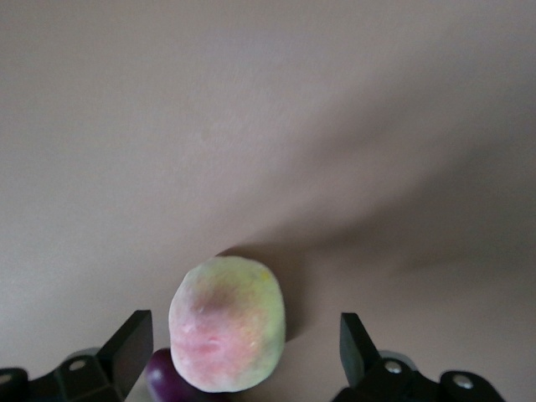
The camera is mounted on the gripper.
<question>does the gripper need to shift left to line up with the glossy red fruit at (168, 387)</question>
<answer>yes</answer>
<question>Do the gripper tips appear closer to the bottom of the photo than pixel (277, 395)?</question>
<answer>No.</answer>
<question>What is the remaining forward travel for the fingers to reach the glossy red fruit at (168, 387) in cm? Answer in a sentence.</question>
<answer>Counting only the direction the gripper points, the glossy red fruit at (168, 387) is ahead of the jaw tips by 3.9 centimetres.</answer>
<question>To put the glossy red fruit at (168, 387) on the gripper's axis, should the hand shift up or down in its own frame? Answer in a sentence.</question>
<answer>In the end effector's frame, the vertical direction toward the glossy red fruit at (168, 387) is down.</answer>
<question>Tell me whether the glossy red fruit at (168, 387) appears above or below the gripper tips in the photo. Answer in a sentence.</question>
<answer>The glossy red fruit at (168, 387) appears below the gripper tips in the photo.</answer>
